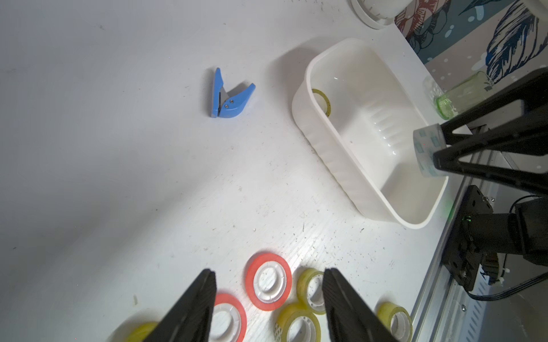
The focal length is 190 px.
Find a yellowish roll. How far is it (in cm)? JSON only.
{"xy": [295, 312], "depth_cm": 21.2}
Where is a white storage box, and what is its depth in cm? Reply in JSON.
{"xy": [360, 140], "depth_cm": 32.7}
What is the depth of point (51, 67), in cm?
19.5
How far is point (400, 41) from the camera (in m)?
0.454
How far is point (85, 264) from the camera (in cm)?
17.0
